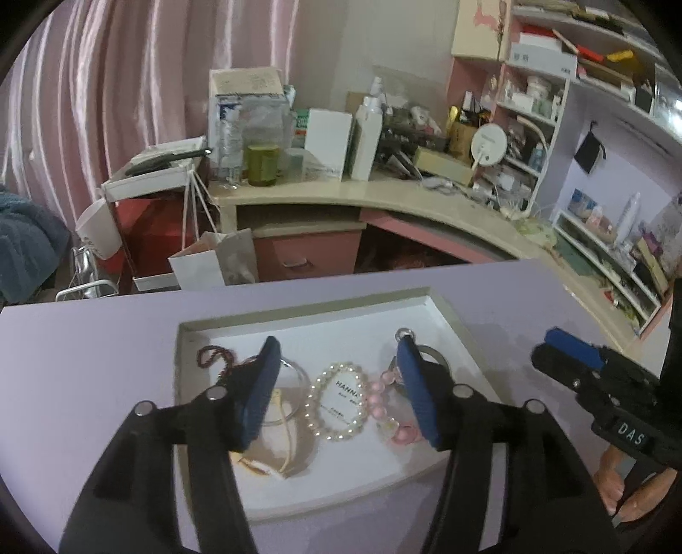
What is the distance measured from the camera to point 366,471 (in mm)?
169

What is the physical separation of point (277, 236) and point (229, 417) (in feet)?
1.951

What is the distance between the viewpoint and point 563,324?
342 mm

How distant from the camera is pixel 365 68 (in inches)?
29.12

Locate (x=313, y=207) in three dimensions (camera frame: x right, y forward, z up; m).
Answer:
(-0.072, 0.693, 0.194)

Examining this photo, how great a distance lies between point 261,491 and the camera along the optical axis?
0.472 feet

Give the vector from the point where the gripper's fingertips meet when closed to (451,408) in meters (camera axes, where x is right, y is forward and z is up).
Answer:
(0.036, -0.058, -0.007)

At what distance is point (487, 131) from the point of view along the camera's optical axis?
0.740 m

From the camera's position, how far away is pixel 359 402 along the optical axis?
0.219 metres

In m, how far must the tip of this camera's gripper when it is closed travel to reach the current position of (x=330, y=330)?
0.147

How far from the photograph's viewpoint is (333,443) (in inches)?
7.34

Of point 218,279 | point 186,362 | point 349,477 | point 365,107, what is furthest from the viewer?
point 365,107

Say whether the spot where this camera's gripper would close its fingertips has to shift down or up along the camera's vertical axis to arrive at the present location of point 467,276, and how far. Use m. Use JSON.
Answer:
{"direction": "up", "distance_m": 0.039}

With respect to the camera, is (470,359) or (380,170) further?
(380,170)

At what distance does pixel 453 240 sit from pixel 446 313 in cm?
40.9

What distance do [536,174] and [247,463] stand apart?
100.5 centimetres

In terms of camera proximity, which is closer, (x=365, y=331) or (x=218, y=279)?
(x=365, y=331)

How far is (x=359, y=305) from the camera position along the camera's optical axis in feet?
0.964

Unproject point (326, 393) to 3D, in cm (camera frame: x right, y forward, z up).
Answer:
(-1.2, 22.2, -10.5)

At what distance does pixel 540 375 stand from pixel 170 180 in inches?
27.52

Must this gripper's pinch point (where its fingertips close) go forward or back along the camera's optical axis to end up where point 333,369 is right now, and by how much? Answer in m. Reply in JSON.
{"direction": "forward", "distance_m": 0.110}

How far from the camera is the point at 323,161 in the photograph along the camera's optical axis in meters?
0.634

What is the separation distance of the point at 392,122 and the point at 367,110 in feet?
0.338

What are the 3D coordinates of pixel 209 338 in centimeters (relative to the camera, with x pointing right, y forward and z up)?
(-13.3, 23.9, -6.1)

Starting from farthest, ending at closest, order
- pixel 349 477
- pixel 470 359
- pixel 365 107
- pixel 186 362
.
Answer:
pixel 365 107, pixel 470 359, pixel 186 362, pixel 349 477

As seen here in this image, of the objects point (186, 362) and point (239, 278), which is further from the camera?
point (239, 278)

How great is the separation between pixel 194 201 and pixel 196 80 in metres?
0.506
